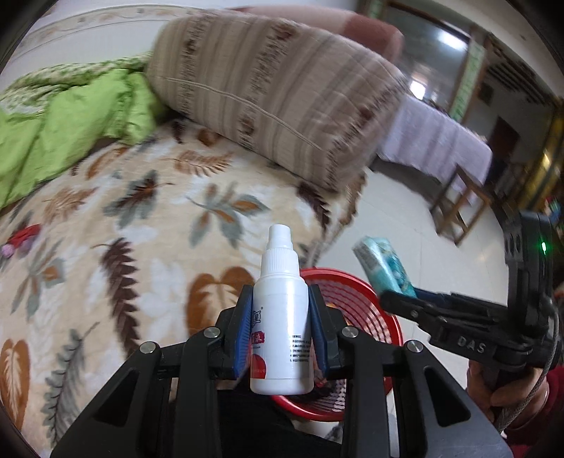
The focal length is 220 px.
Please work out how wide the white plastic bottle located at (281,333) is.
A) 1.2 cm B) 2.7 cm
B

what is distance of the white plastic bottle located at (281,333) to the camera
A) 8.9 cm B) 6.2 cm C) 12.8 cm D) 4.3 cm
A

